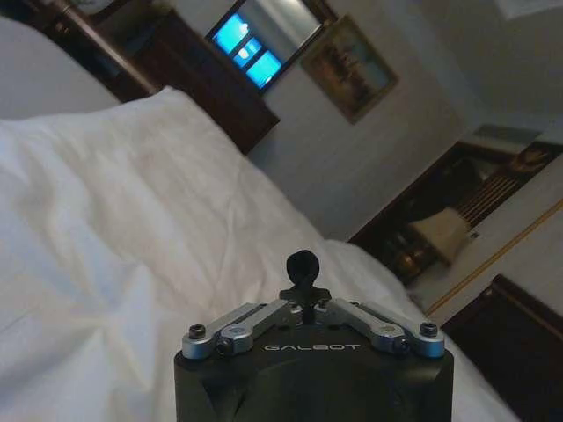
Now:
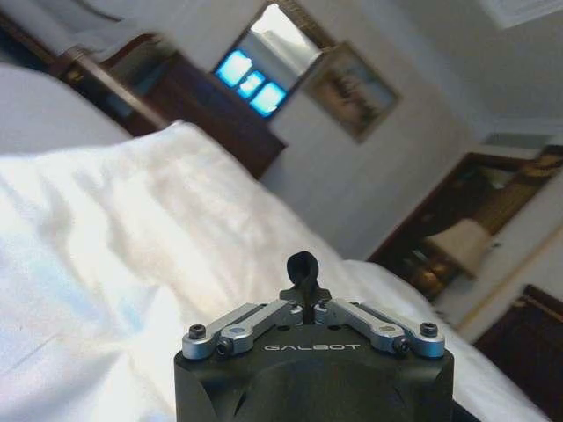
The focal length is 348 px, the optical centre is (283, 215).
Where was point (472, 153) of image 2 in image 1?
[461, 143]
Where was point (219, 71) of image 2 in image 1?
[216, 36]
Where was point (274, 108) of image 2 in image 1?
[269, 80]
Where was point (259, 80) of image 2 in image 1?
[256, 48]
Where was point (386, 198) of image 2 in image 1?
[374, 181]
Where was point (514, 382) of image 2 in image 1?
[475, 365]
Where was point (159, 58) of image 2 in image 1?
[153, 16]
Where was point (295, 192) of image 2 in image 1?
[283, 167]
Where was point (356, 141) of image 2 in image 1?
[350, 121]
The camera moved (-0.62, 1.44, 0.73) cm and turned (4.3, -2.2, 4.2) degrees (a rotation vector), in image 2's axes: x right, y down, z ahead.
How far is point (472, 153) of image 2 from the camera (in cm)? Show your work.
Same point in image 1: (461, 143)
Lens distortion: small
Without the rotation = (461, 143) rotated by (-4.3, 2.2, -4.2) degrees = (471, 155)
Shift in y = 155 - 153 = 2 px, too small to triangulate
Depth ≈ 355.9 cm
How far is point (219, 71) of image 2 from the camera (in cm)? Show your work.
Same point in image 1: (216, 36)
Lens distortion: small
Without the rotation = (216, 36) rotated by (-4.3, 2.2, -4.2) degrees = (220, 74)
Shift in y = 74 - 71 = 3 px, too small to triangulate
Depth ≈ 315.8 cm
